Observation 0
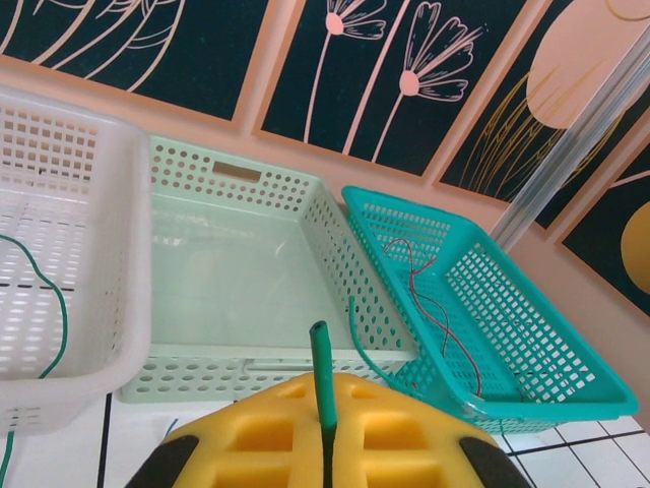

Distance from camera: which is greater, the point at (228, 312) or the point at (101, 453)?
the point at (228, 312)
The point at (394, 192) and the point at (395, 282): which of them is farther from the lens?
the point at (394, 192)
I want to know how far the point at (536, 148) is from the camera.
76.5 cm
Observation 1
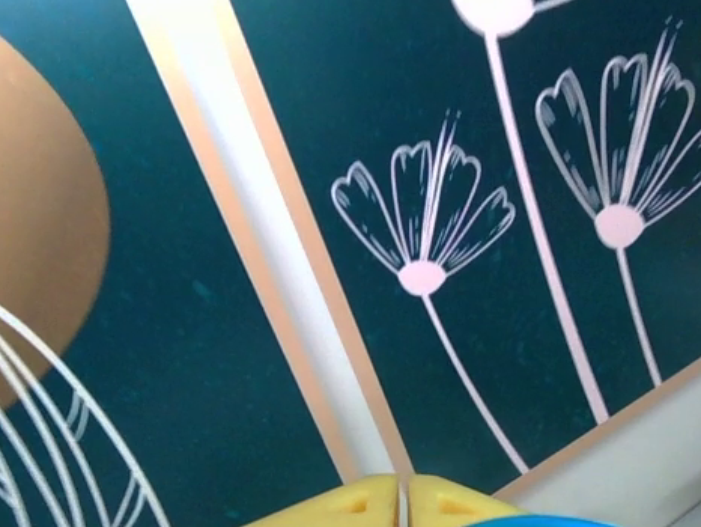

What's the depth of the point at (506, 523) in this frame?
7.1 cm
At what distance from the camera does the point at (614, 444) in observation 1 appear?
42.0 cm
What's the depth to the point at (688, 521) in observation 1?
44.7 cm
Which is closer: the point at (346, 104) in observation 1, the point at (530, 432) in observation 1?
the point at (346, 104) in observation 1
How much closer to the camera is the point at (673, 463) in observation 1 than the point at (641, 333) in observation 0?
19.5 cm
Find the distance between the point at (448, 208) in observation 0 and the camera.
79.5 cm
